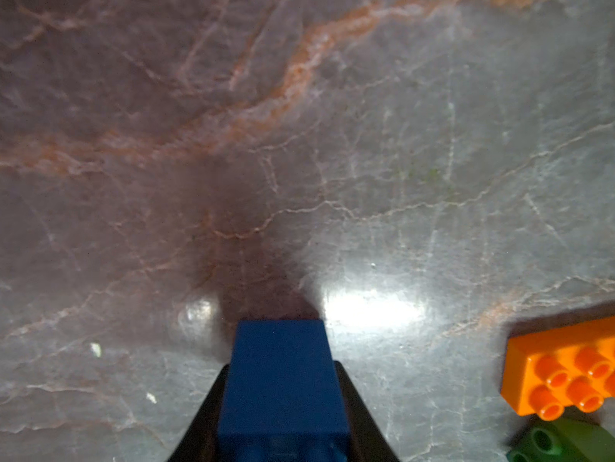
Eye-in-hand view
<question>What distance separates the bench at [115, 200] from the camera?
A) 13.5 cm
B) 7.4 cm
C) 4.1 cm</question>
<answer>B) 7.4 cm</answer>
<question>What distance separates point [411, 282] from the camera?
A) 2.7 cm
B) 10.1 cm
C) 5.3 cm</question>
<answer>B) 10.1 cm</answer>
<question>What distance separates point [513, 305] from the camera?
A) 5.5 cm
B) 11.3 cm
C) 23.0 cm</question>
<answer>B) 11.3 cm</answer>
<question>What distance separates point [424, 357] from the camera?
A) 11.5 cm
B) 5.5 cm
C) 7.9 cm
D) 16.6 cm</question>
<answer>A) 11.5 cm</answer>
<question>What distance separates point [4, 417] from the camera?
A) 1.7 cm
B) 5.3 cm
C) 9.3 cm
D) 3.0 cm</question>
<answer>C) 9.3 cm</answer>
